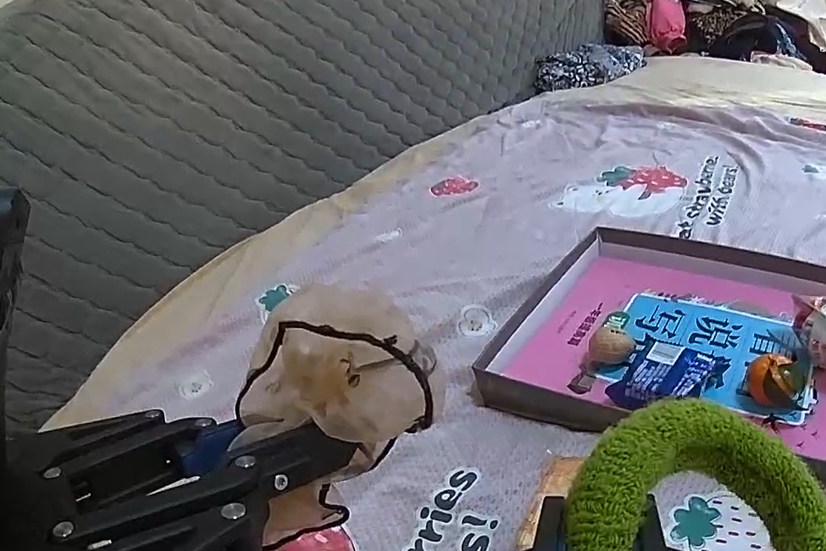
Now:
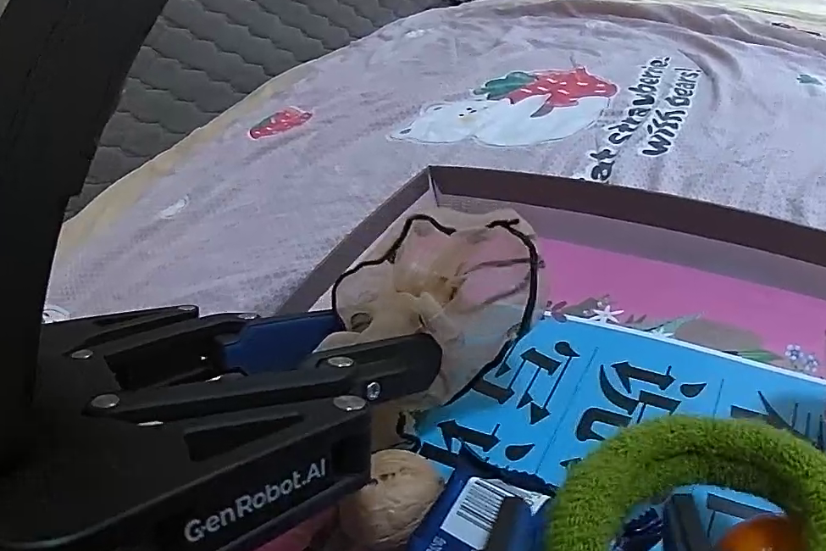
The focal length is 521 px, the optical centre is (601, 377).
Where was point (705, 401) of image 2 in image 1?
[742, 332]
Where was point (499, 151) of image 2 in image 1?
[625, 219]
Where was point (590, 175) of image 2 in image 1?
[679, 235]
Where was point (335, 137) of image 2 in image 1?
[508, 202]
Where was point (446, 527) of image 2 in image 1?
[648, 357]
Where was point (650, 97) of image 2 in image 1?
[708, 187]
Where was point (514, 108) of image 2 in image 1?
[626, 192]
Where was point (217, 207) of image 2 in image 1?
[432, 237]
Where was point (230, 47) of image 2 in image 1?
[376, 117]
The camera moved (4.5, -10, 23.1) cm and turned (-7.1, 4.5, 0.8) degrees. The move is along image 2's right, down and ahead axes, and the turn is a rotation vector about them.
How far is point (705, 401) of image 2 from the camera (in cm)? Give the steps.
Match in image 1: (742, 332)
Lens distortion: small
Without the rotation = (742, 332) rotated by (7.1, -4.5, -0.8) degrees = (700, 266)
Parallax in y = 266 − 401 = -135 px
Pixels from centre = 266 − 377 = -111 px
Depth = (focal length × move down − pixels from centre × move ahead) ÷ parallax = (521 × (-10) − (-111) × 23.1) ÷ (-135) = (-5210 − (-2564.1)) ÷ (-135) = -2645.9 ÷ (-135) = 19.6 cm
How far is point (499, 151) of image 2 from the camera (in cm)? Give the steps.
Match in image 1: (625, 219)
Lens distortion: too large to triangulate
Depth ≈ 31.2 cm
